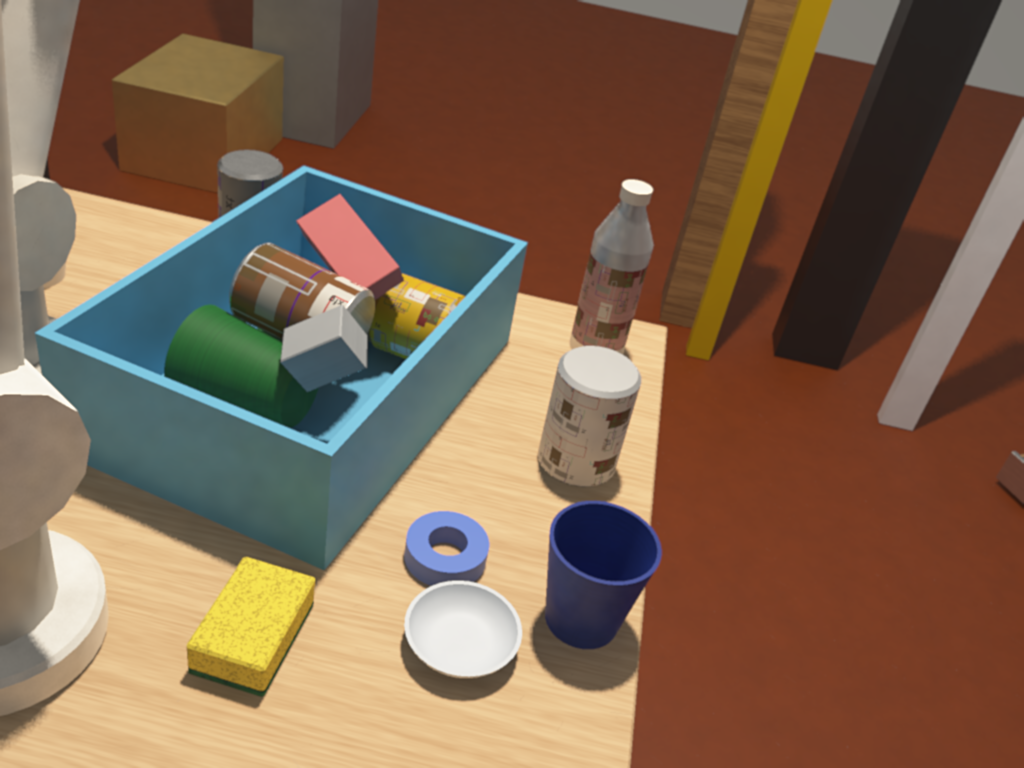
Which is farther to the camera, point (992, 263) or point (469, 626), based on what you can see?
point (992, 263)

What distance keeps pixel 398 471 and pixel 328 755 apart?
0.889 feet

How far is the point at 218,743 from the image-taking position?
0.637 metres

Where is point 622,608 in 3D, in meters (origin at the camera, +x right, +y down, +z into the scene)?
(0.080, 0.163, 0.711)

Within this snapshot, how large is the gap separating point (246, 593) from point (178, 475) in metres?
0.132

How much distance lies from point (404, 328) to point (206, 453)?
261 millimetres

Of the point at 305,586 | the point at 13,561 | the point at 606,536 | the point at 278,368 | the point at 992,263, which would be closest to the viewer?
the point at 13,561

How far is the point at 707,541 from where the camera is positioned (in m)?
1.980

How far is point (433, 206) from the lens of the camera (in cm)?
294.1

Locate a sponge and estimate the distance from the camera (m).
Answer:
(251, 627), 0.675 m

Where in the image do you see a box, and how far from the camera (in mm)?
(350, 247), 925 mm

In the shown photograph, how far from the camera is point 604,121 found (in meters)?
3.705

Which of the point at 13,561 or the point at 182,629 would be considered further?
the point at 182,629

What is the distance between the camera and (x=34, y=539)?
611 mm

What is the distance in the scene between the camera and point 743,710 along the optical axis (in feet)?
5.465

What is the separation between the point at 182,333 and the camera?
835 mm

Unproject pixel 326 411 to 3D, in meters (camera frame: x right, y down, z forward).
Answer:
(-0.172, 0.026, 0.913)

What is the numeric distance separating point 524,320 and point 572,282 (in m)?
1.639

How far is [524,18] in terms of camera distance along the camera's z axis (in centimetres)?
457.4
